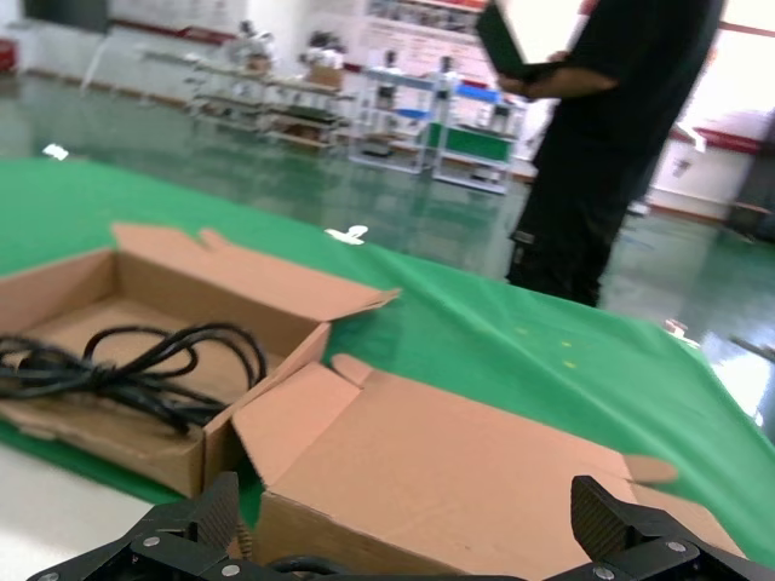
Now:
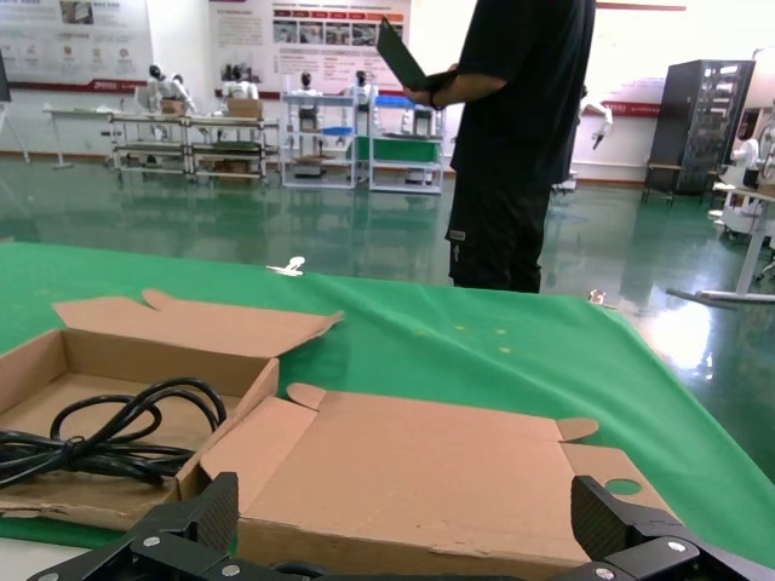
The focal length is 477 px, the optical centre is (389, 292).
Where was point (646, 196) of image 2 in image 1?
[722, 236]
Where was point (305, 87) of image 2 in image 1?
[388, 65]
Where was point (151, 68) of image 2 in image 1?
[244, 23]
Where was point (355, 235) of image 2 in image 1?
[411, 220]
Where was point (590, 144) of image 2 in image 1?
[671, 170]
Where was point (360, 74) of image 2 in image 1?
[445, 60]
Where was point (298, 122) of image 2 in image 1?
[375, 99]
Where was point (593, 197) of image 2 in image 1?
[665, 227]
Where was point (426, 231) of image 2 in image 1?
[483, 230]
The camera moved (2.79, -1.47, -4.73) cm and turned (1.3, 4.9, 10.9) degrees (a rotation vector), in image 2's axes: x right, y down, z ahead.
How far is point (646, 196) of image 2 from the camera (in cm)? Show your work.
Match in image 1: (722, 236)
Lens distortion: small
Corrected for the turn = (722, 236) rotated by (-1.3, -4.9, -10.9) degrees = (649, 195)
Shift in x = 649 − 646 = 3 px, too small to triangulate
Depth ≈ 608.1 cm
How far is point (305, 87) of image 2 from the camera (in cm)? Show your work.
Match in image 1: (388, 65)
Lens distortion: small
Corrected for the turn = (388, 65) rotated by (-1.3, -4.9, -10.9) degrees = (306, 85)
Shift in y = 85 − 87 = -2 px, too small to triangulate
Depth ≈ 587.9 cm
